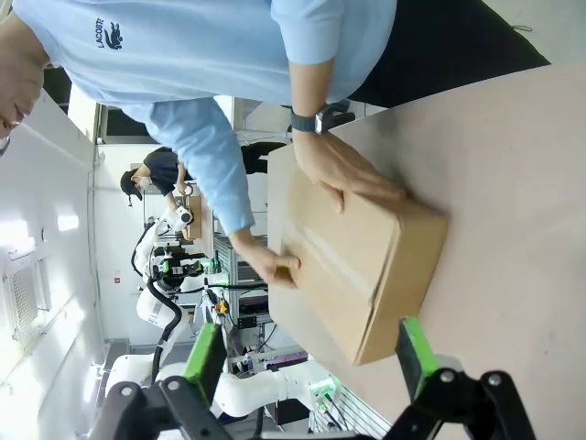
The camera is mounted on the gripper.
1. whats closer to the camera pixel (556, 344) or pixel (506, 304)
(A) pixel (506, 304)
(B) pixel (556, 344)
B
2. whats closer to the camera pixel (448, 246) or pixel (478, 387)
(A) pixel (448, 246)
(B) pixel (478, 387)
B
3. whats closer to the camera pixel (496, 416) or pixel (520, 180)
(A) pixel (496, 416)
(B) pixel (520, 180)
A
